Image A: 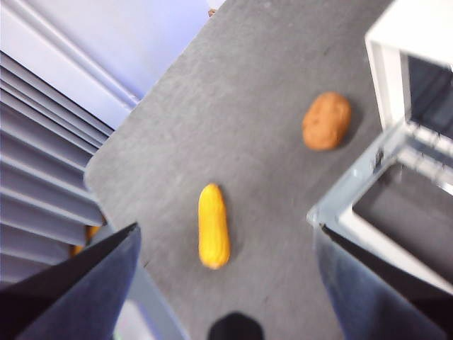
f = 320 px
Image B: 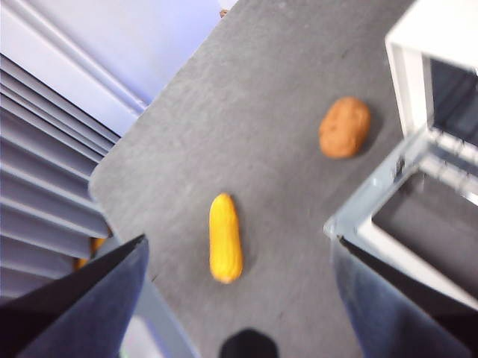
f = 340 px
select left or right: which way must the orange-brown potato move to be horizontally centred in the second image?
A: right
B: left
B
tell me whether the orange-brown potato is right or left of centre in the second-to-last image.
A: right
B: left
A
